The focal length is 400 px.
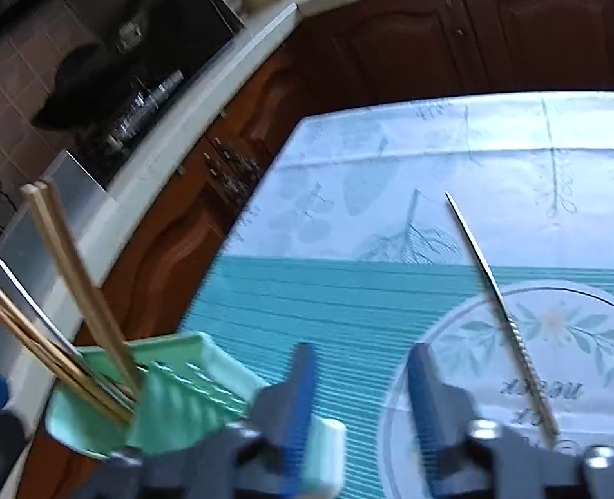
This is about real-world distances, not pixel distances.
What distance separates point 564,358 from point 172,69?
832 millimetres

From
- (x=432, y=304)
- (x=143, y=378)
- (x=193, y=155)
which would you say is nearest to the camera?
(x=143, y=378)

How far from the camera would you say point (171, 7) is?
69.7 cm

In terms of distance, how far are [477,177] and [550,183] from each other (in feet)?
0.229

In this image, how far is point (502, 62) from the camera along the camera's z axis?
680 mm

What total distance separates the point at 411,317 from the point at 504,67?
2.222 ft

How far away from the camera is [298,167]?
48.2cm

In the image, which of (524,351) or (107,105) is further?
(107,105)

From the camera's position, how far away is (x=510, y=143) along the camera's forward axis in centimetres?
34.1

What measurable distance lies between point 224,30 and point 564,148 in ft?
2.366

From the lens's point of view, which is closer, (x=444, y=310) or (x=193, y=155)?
(x=444, y=310)

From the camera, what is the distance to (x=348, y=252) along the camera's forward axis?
1.157ft

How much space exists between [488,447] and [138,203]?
1.720ft

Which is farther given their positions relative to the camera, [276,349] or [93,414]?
[276,349]

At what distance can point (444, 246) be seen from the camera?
30.5cm

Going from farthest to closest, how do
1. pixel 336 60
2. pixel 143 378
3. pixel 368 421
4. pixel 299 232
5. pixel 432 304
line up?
pixel 336 60, pixel 299 232, pixel 432 304, pixel 368 421, pixel 143 378

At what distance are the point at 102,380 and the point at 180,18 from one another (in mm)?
778

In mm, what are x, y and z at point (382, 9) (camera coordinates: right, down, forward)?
(141, -497, 699)

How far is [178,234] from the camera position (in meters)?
0.584

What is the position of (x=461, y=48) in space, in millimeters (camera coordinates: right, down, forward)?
(308, -420, 697)

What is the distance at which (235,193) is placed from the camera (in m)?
0.677

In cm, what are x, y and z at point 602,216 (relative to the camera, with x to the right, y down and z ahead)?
(23.0, -2.7, 24.6)

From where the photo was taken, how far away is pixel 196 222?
610 millimetres
